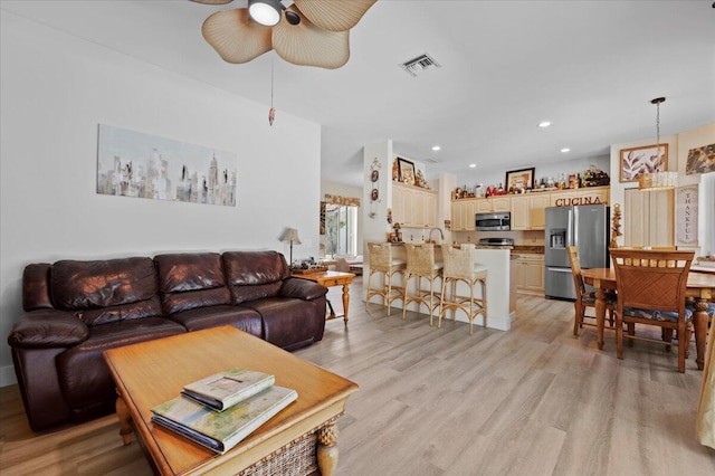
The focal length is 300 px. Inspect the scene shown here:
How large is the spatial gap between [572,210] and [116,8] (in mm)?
6751

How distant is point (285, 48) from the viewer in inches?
72.6

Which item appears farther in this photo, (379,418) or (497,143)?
(497,143)

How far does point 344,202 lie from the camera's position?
880 centimetres

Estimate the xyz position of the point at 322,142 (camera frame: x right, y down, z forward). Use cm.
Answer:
(-62, -169, 525)

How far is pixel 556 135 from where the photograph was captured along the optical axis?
185 inches

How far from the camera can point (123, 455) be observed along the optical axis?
161 centimetres

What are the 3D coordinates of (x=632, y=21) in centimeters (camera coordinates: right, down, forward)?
(209, -164, 225)

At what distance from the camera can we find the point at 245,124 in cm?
369

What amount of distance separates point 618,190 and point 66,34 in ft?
24.1

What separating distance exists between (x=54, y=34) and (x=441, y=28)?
320 centimetres

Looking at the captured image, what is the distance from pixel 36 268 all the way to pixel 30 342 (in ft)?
2.87

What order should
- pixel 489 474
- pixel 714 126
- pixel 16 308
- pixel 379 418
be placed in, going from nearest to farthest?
pixel 489 474
pixel 379 418
pixel 16 308
pixel 714 126

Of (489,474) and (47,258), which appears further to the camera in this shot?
(47,258)

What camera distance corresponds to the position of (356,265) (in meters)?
8.63

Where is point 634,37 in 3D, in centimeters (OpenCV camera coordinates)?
(225, -163, 241)

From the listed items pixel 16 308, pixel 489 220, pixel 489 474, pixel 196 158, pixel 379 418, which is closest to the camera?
pixel 489 474

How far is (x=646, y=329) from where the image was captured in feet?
12.4

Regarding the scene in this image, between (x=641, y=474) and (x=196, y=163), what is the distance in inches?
164

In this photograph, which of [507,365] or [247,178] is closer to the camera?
[507,365]

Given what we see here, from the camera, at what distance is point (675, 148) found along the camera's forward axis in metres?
4.49

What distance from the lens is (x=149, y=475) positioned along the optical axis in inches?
57.9

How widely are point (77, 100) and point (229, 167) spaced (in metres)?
1.37
